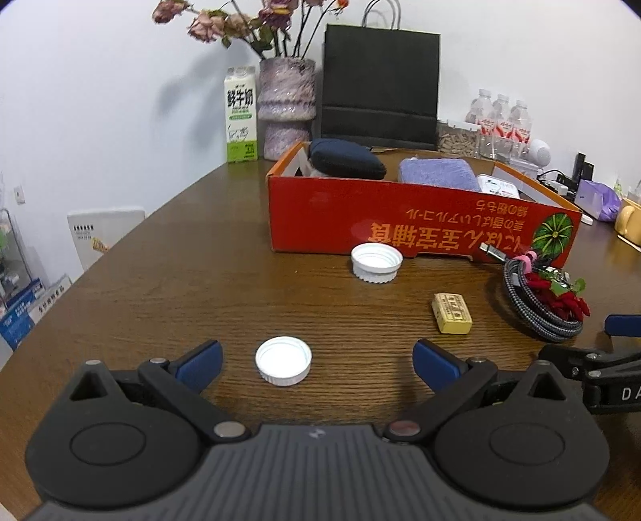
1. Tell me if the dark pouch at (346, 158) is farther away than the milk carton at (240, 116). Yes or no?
no
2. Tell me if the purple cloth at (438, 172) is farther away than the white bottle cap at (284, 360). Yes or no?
yes
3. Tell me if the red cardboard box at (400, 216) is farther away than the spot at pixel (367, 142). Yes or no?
no
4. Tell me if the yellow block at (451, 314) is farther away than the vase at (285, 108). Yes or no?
no
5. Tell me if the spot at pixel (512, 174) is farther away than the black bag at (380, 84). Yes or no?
no
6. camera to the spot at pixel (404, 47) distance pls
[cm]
about 50.3 cm
